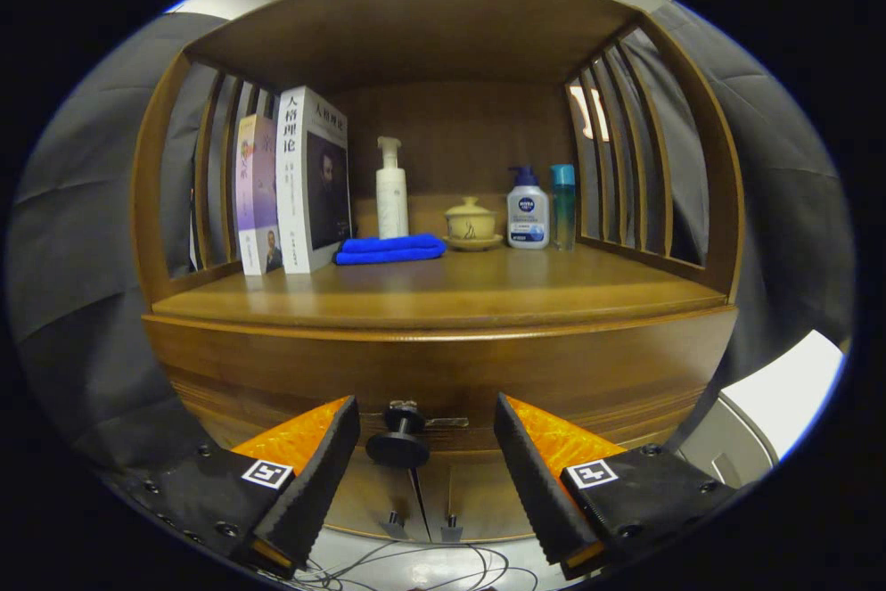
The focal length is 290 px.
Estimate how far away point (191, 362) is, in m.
0.180
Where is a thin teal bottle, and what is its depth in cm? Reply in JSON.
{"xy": [562, 203], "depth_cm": 36.2}
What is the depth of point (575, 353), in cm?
15.1
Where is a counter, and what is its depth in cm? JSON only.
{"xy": [444, 297], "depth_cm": 20.0}
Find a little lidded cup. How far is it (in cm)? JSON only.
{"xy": [471, 221], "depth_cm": 36.8}
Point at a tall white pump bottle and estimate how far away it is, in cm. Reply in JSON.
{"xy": [391, 190], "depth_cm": 37.9}
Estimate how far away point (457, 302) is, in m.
0.187
